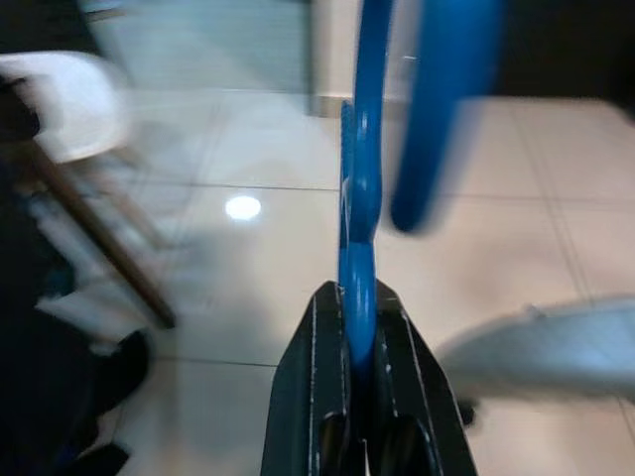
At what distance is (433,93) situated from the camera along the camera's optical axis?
0.074 m

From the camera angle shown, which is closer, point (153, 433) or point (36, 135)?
point (36, 135)

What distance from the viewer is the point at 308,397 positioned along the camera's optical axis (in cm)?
6.5

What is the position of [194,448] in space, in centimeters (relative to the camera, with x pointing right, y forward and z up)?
(-24.1, 82.3, -45.8)

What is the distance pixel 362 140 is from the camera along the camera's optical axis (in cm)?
8.5

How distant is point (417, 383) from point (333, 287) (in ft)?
0.102

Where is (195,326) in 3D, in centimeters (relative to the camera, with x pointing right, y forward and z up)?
(-27.6, 95.5, -23.3)

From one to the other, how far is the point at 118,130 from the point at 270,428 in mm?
919

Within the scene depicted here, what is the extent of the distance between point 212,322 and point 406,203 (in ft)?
3.085

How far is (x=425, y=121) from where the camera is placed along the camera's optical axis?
0.078m

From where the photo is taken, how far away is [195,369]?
0.900 meters

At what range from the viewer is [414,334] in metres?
0.076

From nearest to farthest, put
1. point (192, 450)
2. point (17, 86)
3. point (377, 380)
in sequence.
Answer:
point (377, 380)
point (17, 86)
point (192, 450)

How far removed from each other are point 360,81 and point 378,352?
0.189 feet

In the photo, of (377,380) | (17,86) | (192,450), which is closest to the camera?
(377,380)

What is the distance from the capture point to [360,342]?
0.074 meters

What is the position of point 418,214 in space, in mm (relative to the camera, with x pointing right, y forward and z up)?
(24, 90, 3)

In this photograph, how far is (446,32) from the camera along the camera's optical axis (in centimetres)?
7.0

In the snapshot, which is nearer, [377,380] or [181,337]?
[377,380]

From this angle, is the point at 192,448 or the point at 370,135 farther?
the point at 192,448

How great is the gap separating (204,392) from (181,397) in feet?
0.169

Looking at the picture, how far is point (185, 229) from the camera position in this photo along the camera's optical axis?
3.729 feet

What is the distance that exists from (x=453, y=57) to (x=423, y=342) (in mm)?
53
